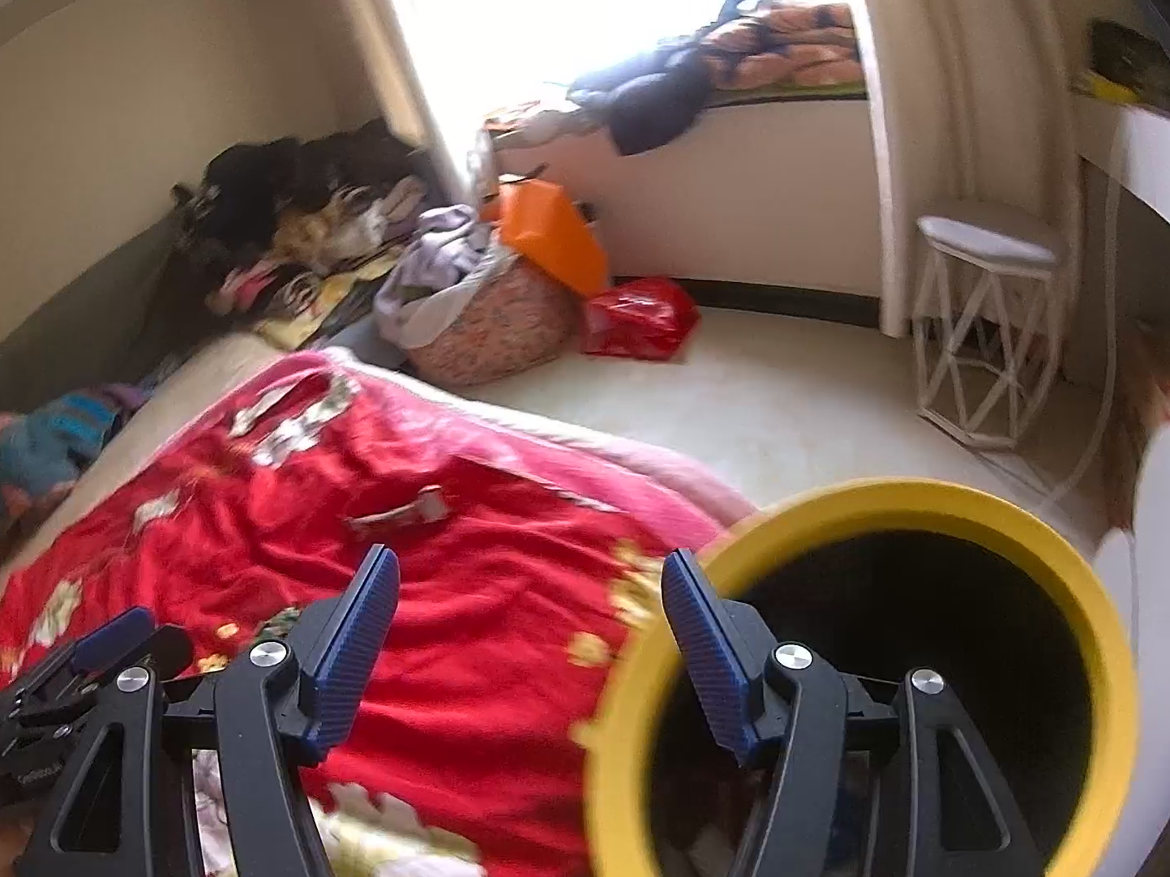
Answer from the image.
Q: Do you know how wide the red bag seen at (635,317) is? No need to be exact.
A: Something like 0.3 meters.
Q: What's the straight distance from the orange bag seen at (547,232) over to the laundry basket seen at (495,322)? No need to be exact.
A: Approximately 0.3 meters.
